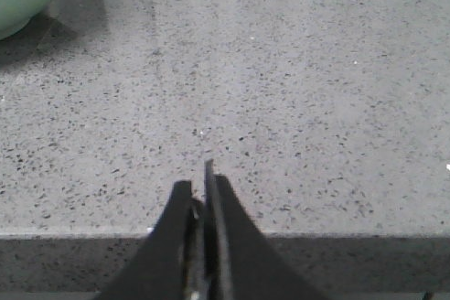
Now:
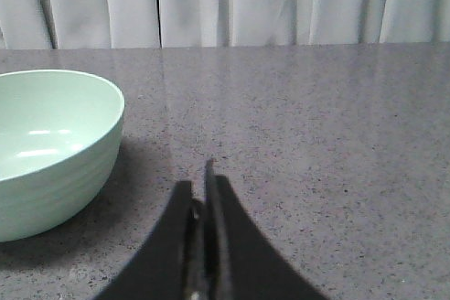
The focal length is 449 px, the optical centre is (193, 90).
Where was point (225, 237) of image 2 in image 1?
on the gripper
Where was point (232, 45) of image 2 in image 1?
out of view
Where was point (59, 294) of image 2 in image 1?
[1, 96]
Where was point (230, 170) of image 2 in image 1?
out of view
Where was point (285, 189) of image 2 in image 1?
[287, 6]
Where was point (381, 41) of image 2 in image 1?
out of view
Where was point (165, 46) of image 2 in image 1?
out of view
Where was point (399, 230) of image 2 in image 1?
[428, 34]
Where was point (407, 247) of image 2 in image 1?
[439, 47]
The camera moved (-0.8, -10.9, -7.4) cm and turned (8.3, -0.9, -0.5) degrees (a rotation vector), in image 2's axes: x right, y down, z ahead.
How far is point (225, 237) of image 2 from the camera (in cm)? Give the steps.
In image 1: it moves with the camera, so can't triangulate
Depth by eye ≈ 8.4 cm
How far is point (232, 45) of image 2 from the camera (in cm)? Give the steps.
In image 1: out of view, so can't triangulate
Depth by eye ≈ 82.0 cm
